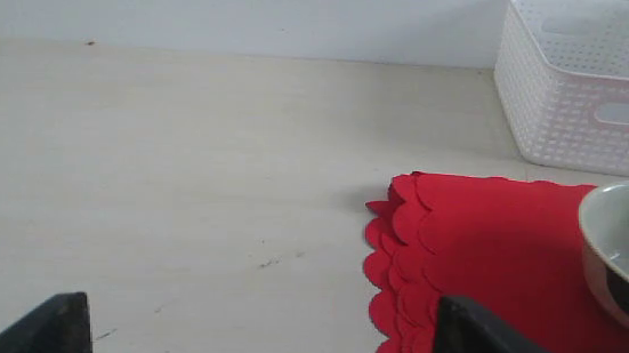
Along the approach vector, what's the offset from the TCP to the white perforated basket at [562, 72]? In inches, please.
Looks like 11.9 in.
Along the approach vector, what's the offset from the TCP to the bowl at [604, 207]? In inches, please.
Looks like 7.9 in.
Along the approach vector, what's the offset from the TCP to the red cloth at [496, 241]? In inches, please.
Looks like 8.5 in.
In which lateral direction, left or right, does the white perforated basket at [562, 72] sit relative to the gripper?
The answer is right.
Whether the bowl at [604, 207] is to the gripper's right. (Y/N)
Y
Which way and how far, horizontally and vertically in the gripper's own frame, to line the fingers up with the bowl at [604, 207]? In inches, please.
Go 7.7 in right and 2.2 in down.
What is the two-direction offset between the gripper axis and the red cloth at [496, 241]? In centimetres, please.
Move 14.3 cm right and 8.4 cm down.
